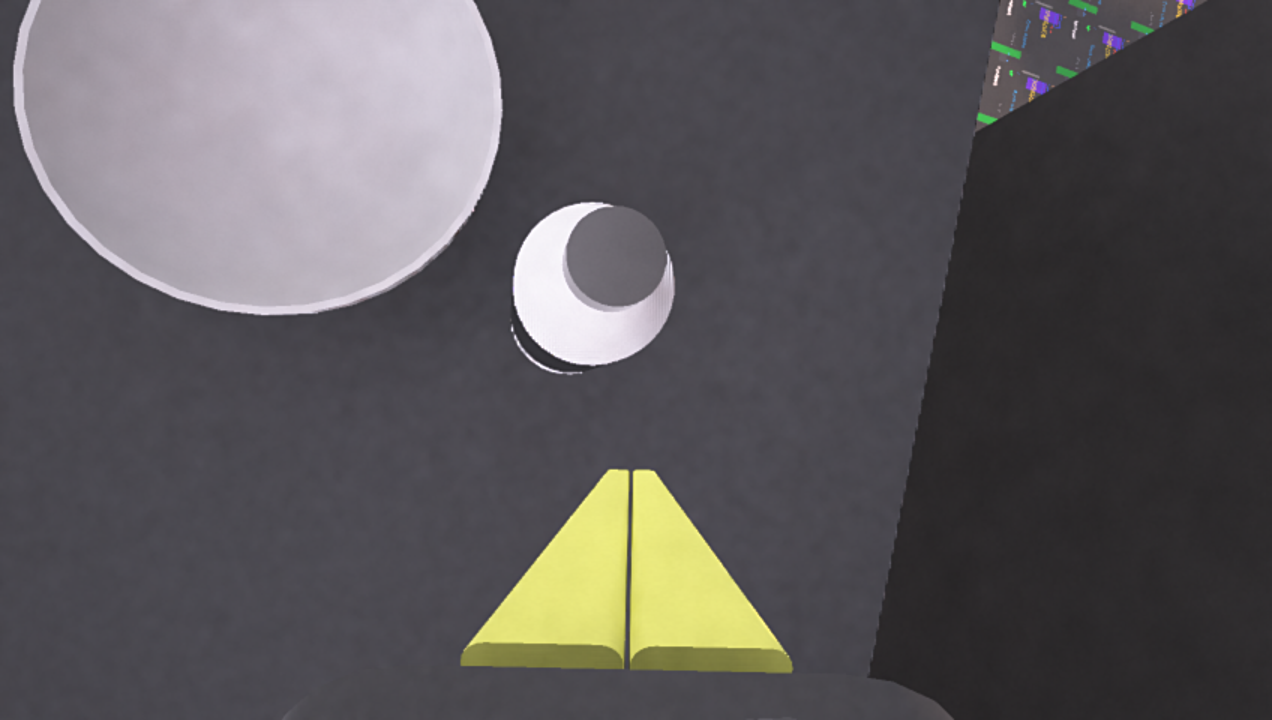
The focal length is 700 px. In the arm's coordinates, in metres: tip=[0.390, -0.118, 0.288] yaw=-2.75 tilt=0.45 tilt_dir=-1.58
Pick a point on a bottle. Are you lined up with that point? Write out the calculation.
Bottle: pixel (600, 276)
Going straight down, the gripper lands at: (549, 440)
Gap right in the image ≈ 0.004 m
Gap up in the image ≈ 0.056 m
Image right, in the arm's axes = (cos(yaw), sin(yaw)) = (cos(-2.75), sin(-2.75)) = (-0.924, -0.382)
Image up, in the arm's axes = (-sin(yaw), cos(yaw)) = (0.382, -0.924)
Move = gap right · image right + gap up · image up = 0.004 · (-0.924, -0.382) + 0.056 · (0.382, -0.924) = (0.018, -0.053) m
Goal = tip + move = (0.390, -0.118) + (0.018, -0.053) = (0.408, -0.171) m
Length of the move = √(0.018² + (-0.053)²) = 0.056 m
Lined up (within 0.02 m)? 0.056 ≥ 0.02, so no
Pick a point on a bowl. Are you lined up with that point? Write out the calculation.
Bowl: pixel (261, 140)
Going straight down, the gripper lands at: (549, 440)
Gap right in the image ≈ -0.139 m
Gap up in the image ≈ 0.138 m
Image right, in the arm's axes = (cos(yaw), sin(yaw)) = (cos(-2.75), sin(-2.75)) = (-0.924, -0.382)
Image up, in the arm's axes = (-sin(yaw), cos(yaw)) = (0.382, -0.924)
Move = gap right · image right + gap up · image up = -0.139 · (-0.924, -0.382) + 0.138 · (0.382, -0.924) = (0.181, -0.074) m
Goal = tip + move = (0.390, -0.118) + (0.181, -0.074) = (0.571, -0.192) m
Length of the move = √(0.181² + (-0.074)²) = 0.196 m
Lined up (within 0.02 m)? 0.196 ≥ 0.02, so no
